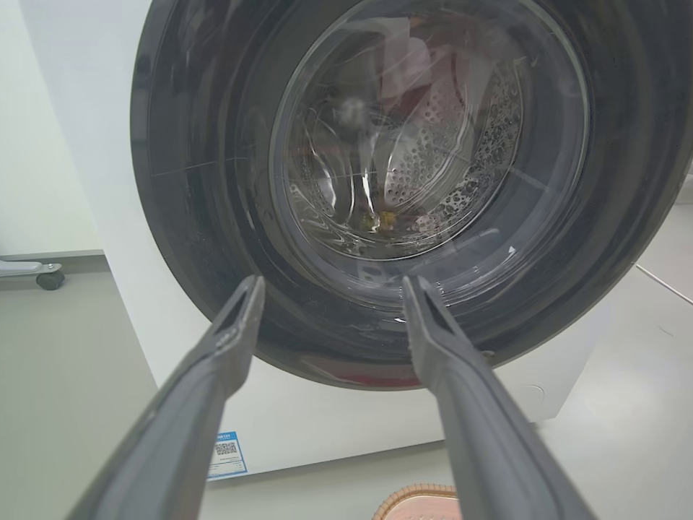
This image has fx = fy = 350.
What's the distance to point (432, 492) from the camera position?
41.4 cm
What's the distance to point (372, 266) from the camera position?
40.6 cm
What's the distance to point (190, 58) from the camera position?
23.0 cm
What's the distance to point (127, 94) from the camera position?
25.8 cm
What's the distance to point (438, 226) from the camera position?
41.8 cm
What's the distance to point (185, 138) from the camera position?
25.5 cm
